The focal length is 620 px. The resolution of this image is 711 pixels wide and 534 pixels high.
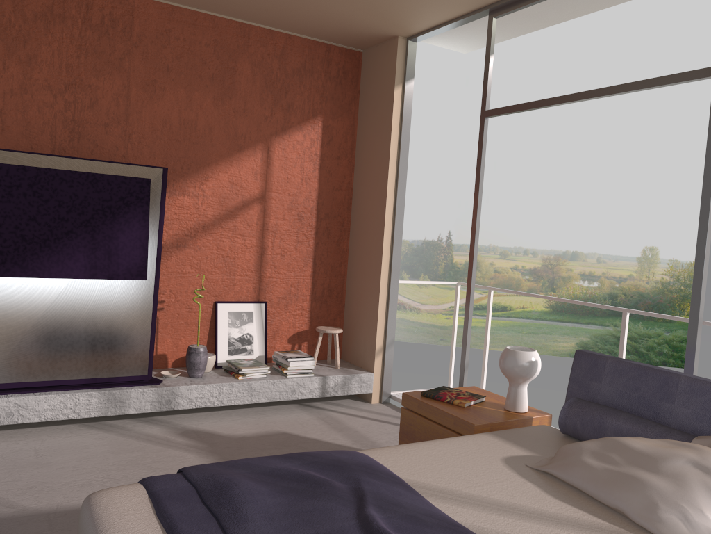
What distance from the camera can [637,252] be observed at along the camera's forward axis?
68.9 feet

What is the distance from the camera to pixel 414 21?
4.84 meters

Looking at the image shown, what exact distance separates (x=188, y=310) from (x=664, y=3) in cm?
2143

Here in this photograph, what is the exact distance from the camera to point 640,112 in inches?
819

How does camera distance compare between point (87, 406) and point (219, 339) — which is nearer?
point (87, 406)

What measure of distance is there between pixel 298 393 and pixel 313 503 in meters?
3.05

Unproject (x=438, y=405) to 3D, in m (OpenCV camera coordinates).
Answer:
(0.45, 0.76, 3.37)

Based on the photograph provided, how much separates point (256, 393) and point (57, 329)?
1509 mm

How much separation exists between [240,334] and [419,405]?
7.38 feet

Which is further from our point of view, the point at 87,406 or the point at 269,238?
the point at 269,238

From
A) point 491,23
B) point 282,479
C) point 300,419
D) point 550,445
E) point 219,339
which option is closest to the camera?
point 282,479

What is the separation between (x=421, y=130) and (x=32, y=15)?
1846cm

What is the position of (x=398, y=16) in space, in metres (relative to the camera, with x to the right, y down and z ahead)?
(0.33, -1.93, 4.75)

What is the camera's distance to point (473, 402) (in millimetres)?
3446

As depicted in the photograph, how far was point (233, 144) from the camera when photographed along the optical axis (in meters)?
5.15

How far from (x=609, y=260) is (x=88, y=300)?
20.0 meters

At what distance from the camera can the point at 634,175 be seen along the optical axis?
68.6 ft

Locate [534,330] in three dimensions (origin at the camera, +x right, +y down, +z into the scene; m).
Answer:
(6.28, 2.23, 21.64)

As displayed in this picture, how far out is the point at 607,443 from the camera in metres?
2.40

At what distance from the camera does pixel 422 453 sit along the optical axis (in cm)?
259

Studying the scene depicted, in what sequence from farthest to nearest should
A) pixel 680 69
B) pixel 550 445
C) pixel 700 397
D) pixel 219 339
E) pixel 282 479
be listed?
pixel 680 69
pixel 219 339
pixel 550 445
pixel 700 397
pixel 282 479

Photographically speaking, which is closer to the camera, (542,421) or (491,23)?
(542,421)

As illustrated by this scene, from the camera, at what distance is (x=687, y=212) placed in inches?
815
